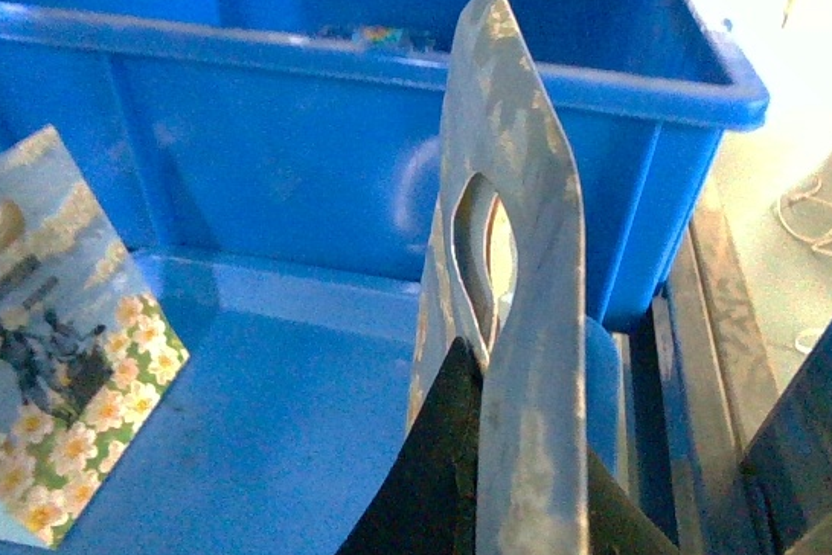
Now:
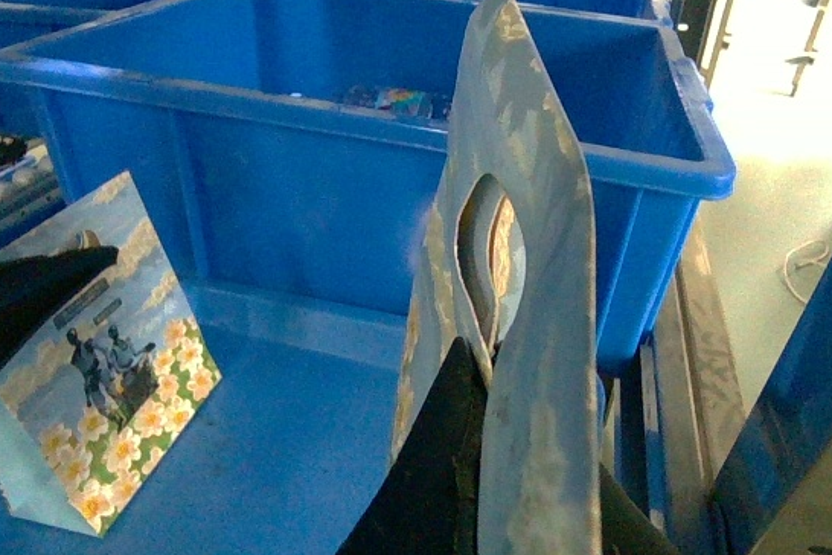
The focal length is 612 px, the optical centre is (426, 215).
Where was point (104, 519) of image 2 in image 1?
[56, 529]
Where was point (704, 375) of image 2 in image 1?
[723, 327]
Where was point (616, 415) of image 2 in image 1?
[627, 375]
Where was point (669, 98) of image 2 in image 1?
[681, 18]
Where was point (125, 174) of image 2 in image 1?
[49, 131]
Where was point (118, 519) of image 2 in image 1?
[73, 527]
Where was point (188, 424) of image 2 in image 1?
[152, 412]
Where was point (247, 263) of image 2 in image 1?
[212, 226]
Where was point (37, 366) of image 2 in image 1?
out of view
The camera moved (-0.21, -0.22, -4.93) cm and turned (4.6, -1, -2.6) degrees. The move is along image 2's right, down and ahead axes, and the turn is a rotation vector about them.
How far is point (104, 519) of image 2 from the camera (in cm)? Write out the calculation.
Match in image 1: (56, 529)
Lens distortion: small
Without the rotation = (56, 529) rotated by (-4.6, 1, 2.6) degrees = (39, 572)
Parallax in x = 39 - 104 = -65 px
Pixels from centre = 39 - 426 = -387 px
Depth = (focal length · move right - pixels from centre · move ahead) / parallax = (612 · (-0.21) - (-387) · (-4.93)) / (-65) = (-128.52 - 1907.91) / (-65) = -2036.43 / (-65) = 31.3 cm
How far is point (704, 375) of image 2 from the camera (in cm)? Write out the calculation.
Match in image 1: (723, 327)
Lens distortion: small
Without the rotation = (723, 327) rotated by (-4.6, 1, 2.6) degrees = (736, 394)
Parallax in x = 736 - 704 = 32 px
Pixels from centre = 736 - 426 = 310 px
Depth = (focal length · move right - pixels from centre · move ahead) / parallax = (612 · (-0.21) - 310 · (-4.93)) / 32 = (-128.52 - (-1528.3)) / 32 = 1399.78 / 32 = 43.7 cm
